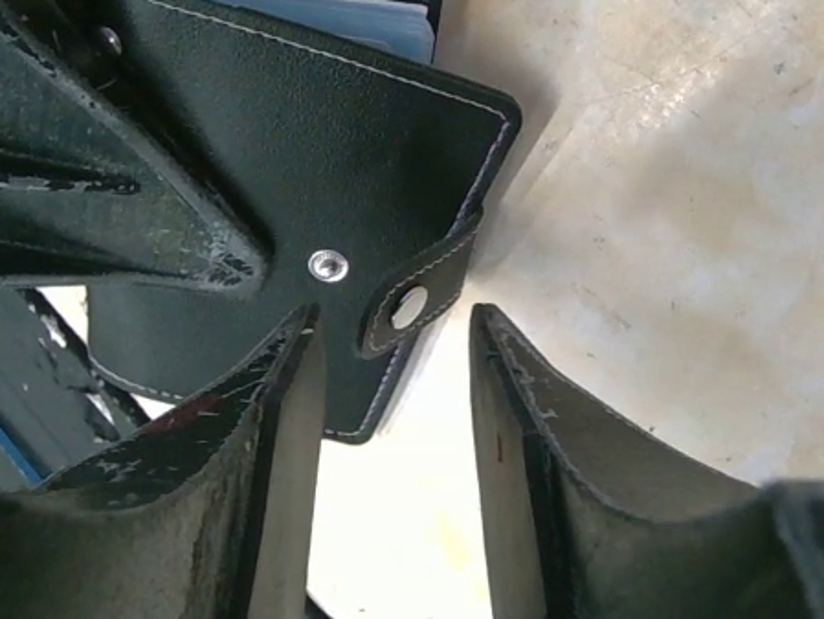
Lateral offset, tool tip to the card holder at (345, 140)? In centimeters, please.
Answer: 1.0cm to the left
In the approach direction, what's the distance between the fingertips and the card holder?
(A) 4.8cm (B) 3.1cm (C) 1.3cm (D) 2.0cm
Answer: (B)
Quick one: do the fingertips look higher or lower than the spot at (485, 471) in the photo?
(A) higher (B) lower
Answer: (A)
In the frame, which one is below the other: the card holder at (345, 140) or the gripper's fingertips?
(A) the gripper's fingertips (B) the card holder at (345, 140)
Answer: (A)
